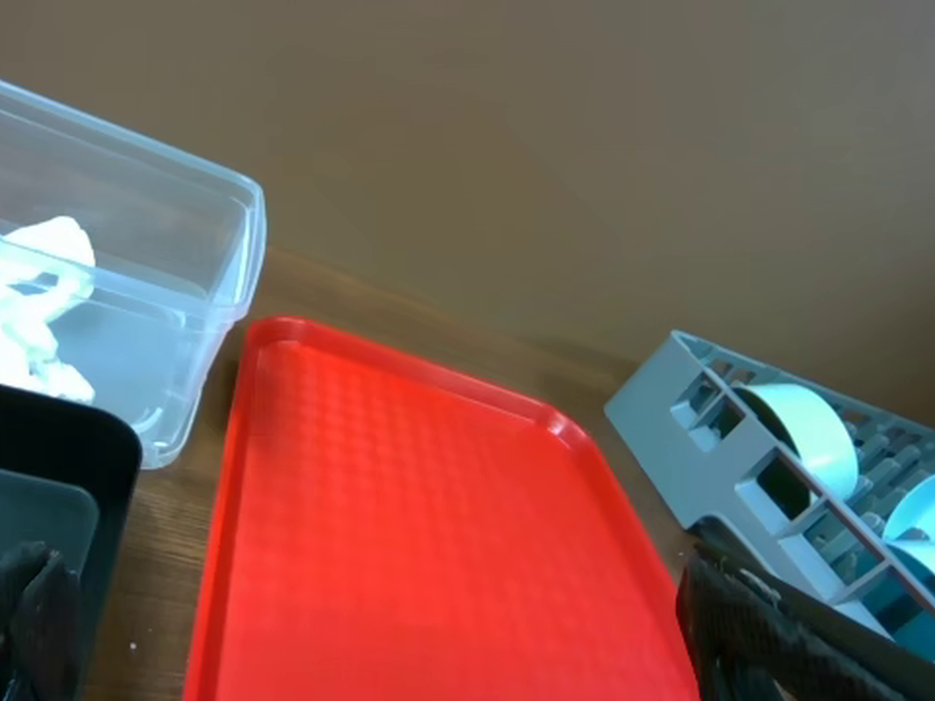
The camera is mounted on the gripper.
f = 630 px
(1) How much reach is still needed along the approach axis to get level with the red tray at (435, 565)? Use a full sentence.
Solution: In the gripper's forward direction, the gap from the tips to the red tray measures 7.6 in.
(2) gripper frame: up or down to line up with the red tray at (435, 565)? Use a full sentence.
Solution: For pointing at the red tray at (435, 565), the required vertical shift in the gripper's frame is down.
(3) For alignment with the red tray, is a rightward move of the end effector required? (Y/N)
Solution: Y.
